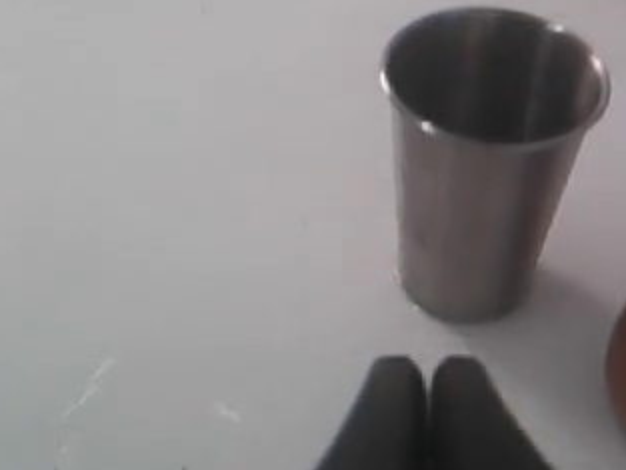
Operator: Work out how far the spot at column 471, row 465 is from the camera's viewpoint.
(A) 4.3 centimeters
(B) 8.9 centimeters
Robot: (B)
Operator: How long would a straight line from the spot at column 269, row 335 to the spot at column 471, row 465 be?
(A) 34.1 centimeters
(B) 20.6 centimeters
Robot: (A)
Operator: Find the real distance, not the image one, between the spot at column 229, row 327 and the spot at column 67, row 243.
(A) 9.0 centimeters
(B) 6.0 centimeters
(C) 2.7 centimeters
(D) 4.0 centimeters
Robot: (A)
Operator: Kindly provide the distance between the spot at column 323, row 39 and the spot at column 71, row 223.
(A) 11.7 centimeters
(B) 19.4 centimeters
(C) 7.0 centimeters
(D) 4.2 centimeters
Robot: (B)
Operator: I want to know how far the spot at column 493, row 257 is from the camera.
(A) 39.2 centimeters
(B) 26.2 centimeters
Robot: (A)
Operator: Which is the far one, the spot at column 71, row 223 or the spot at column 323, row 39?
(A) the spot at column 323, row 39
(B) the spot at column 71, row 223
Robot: (A)
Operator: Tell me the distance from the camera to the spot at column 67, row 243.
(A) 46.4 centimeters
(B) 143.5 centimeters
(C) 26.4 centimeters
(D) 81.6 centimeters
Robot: (A)
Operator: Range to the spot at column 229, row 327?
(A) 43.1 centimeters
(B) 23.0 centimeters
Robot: (A)
